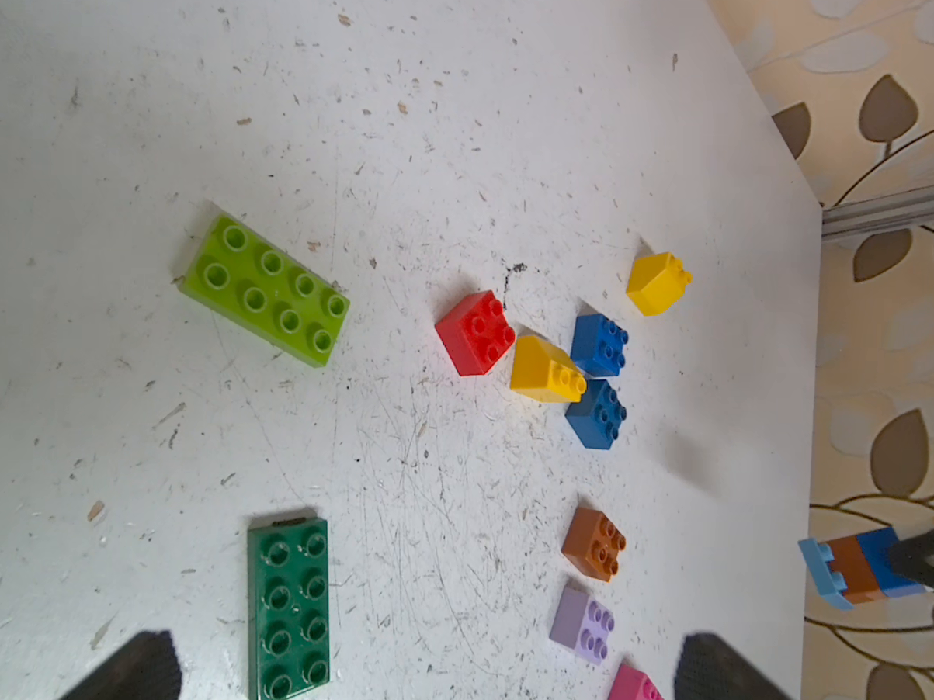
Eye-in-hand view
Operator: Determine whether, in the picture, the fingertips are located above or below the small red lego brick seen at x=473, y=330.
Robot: below
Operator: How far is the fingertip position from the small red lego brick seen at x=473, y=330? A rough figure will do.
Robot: 18 cm
